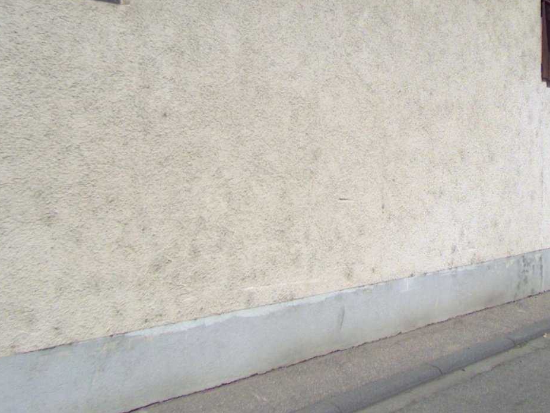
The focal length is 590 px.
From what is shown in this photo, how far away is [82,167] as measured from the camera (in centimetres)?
336

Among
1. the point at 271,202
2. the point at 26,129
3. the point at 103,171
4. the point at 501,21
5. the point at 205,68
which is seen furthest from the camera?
the point at 501,21

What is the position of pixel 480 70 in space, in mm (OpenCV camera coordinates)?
(1972, -1244, 5421)

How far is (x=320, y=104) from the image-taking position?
428cm

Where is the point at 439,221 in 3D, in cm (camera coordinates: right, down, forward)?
(146, 13, 515)

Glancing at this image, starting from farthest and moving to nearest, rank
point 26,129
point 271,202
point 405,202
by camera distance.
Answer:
point 405,202 > point 271,202 > point 26,129

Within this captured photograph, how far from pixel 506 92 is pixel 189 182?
3.61 m

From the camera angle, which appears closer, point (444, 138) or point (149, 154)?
point (149, 154)

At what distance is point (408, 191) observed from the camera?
4.92 metres

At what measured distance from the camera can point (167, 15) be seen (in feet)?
11.7

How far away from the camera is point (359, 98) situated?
452cm

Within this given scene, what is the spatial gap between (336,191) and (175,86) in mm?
1467

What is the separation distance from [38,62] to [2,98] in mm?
259

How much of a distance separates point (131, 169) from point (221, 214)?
0.65m

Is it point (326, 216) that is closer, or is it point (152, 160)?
point (152, 160)

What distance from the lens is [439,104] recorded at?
5120 millimetres

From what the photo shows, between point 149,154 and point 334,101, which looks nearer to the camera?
point 149,154

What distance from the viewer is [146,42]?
350 cm

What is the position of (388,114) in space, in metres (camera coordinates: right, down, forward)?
(0.94, -0.73, 4.75)

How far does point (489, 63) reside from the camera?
5493 mm

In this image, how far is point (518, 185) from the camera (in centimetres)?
588

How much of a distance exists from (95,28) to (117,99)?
40 cm

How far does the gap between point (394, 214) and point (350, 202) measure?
518 mm
